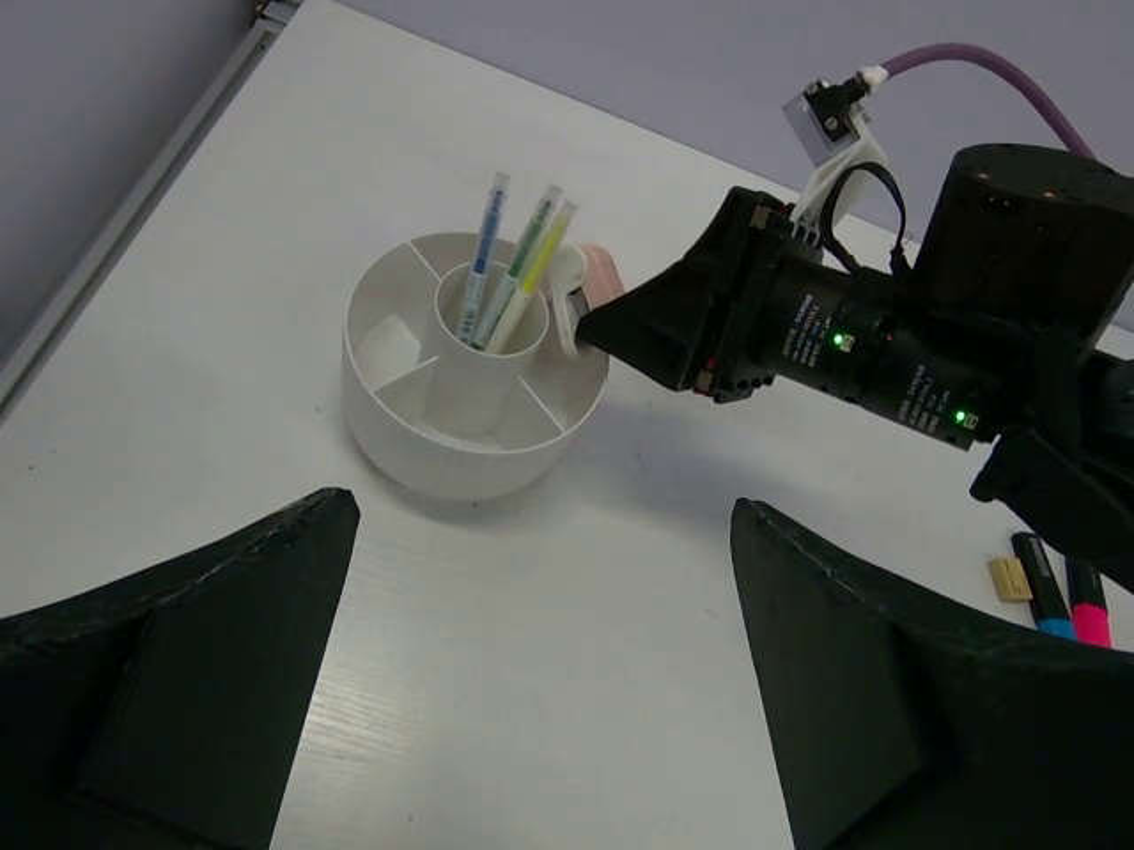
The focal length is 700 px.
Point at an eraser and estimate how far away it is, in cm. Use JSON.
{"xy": [1005, 571], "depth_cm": 53.9}
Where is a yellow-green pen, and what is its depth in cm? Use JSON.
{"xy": [560, 222], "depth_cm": 36.0}
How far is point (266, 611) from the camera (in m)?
0.11
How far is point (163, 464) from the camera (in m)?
0.39
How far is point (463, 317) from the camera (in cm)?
38.6
